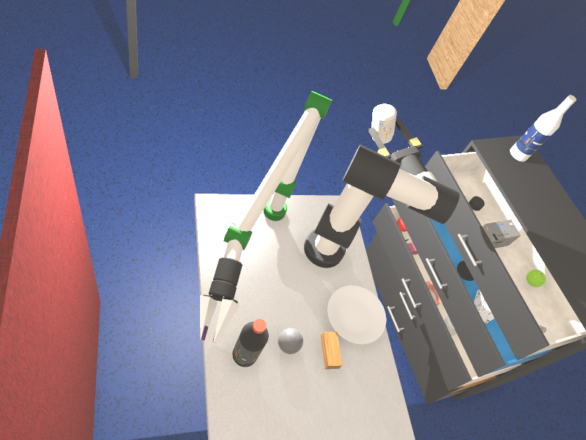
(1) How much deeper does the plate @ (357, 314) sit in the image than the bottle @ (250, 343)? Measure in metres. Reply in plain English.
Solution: Roughly 0.28 metres.
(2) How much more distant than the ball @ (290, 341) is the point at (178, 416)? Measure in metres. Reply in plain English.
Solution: Just about 0.66 metres.
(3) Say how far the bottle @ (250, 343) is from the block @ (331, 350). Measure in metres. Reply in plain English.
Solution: 0.28 metres or so.
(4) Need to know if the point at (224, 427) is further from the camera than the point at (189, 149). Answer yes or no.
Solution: No
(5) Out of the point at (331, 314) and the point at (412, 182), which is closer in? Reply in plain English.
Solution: Going with the point at (412, 182).
